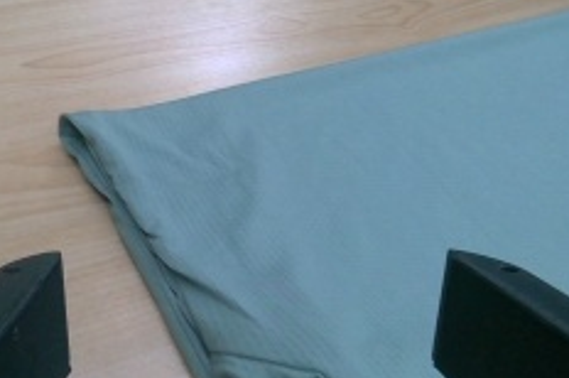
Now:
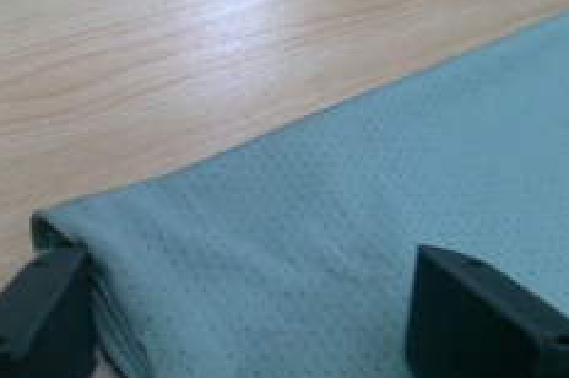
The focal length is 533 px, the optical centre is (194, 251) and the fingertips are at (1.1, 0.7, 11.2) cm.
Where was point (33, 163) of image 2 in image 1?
[60, 99]
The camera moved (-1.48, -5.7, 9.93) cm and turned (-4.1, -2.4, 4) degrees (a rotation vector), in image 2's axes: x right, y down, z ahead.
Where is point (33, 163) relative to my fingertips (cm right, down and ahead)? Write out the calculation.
Match in image 1: (60, 99)
Lens distortion: small
Corrected for the turn = (60, 99) rotated by (4.1, 2.4, -4) degrees = (69, 68)
Shift in y = 68 − 163 = -95 px
Pixels from centre = 68 − 251 = -183 px
Depth = (focal length × move down − pixels from centre × move ahead) ÷ shift = (533 × (-5.7) − (-183) × 9.93) ÷ (-95) = (-3038.1 − (-1817.19)) ÷ (-95) = -1220.91 ÷ (-95) = 12.9 cm
Right of the camera = (x − centre x) × depth ÷ focal length = (33 − 194) × 12.9 ÷ 533 = -3.9 cm
Down from the camera = (y − centre y) × depth ÷ focal length = (163 − 251) × 12.9 ÷ 533 = -2.1 cm
Offset = (right, down, depth) − fingertips = (-3.9, -2.1, 12.9) − (1.1, 0.7, 11.2) = (-5.0, -2.8, 1.7) cm
Between the fingers? no
